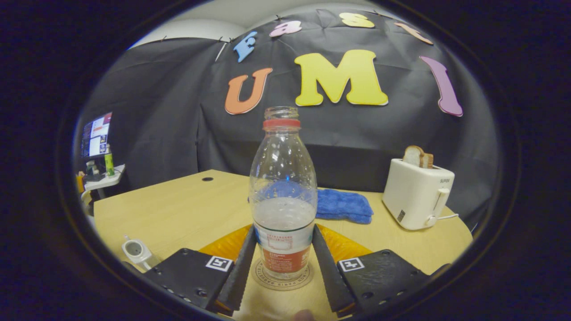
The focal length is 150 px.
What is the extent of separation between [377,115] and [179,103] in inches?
51.20

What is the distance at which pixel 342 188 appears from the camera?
49.0 cm

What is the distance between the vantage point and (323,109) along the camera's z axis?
0.461 metres

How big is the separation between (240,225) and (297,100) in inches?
20.35

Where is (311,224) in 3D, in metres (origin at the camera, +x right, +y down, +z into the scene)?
(0.020, 0.056, 0.107)

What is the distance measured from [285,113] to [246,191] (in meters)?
0.416

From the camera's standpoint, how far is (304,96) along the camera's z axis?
0.496m

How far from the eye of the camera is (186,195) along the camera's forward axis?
1.325ft

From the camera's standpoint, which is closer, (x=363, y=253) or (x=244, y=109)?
(x=363, y=253)

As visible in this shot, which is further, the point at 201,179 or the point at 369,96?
the point at 201,179

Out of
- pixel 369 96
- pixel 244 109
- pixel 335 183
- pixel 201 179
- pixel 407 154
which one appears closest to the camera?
pixel 407 154

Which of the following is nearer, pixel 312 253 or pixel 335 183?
pixel 312 253

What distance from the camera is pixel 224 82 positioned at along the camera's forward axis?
2.668 feet

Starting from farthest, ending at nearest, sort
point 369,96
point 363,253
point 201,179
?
point 201,179, point 369,96, point 363,253

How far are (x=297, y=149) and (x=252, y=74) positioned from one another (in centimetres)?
82.7

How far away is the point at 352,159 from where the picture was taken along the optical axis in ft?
1.436

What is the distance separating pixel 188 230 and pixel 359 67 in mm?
750

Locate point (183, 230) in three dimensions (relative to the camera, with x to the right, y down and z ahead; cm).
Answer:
(-22.1, 16.1, 21.6)

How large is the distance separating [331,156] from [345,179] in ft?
0.345

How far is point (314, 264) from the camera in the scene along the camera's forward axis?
0.542 feet

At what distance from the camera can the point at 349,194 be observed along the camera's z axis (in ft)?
1.314

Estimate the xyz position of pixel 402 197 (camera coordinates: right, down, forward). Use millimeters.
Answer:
(275, 89, 249)

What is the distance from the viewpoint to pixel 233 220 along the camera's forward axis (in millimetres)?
288
